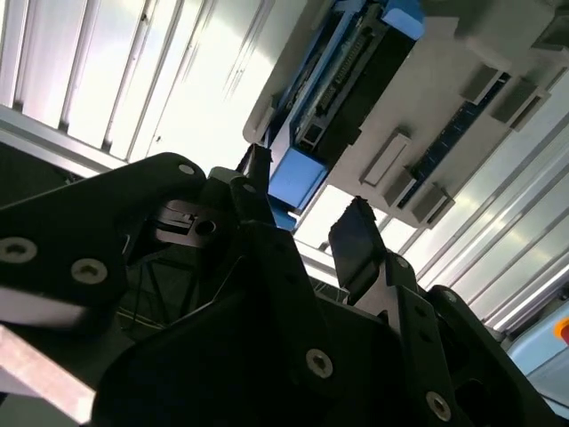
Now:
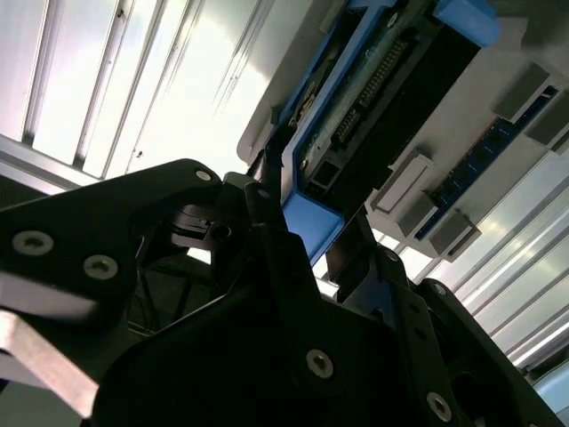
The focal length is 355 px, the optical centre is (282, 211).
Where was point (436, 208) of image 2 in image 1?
[414, 180]
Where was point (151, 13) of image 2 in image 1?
[170, 17]
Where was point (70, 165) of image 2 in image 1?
[99, 148]
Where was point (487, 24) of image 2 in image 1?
[415, 22]
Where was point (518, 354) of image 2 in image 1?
[497, 319]
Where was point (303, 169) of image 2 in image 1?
[297, 133]
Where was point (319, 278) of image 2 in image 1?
[316, 248]
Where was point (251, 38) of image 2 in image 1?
[253, 37]
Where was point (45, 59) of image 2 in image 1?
[80, 57]
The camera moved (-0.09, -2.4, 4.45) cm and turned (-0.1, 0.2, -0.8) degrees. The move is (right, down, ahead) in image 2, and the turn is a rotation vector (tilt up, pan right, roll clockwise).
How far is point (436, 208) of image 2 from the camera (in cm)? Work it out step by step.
Match in image 1: (414, 180)
Lens distortion: small
Without the rotation = (414, 180) rotated by (0.1, -0.2, 0.8) degrees = (413, 181)
Parallax in y = 181 - 208 = -27 px
Pixels from centre = 181 - 211 = -30 px
Depth = (focal length * move down - pixels from centre * move ahead) / parallax = (355 * (-2.4) - (-30) * 4.45) / (-27) = (-852 - (-133.5)) / (-27) = -718.5 / (-27) = 26.6 cm
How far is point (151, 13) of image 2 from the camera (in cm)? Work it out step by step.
Match in image 1: (170, 17)
Lens distortion: small
Without the rotation = (170, 17) rotated by (0.1, -0.2, 0.8) degrees = (171, 14)
Parallax in x = 171 - 151 = 20 px
Pixels from centre = 171 - 282 = -111 px
Depth = (focal length * move right - pixels from centre * move ahead) / parallax = (355 * (-0.09) - (-111) * 4.45) / 20 = (-31.95 - (-493.95)) / 20 = 462 / 20 = 23.1 cm
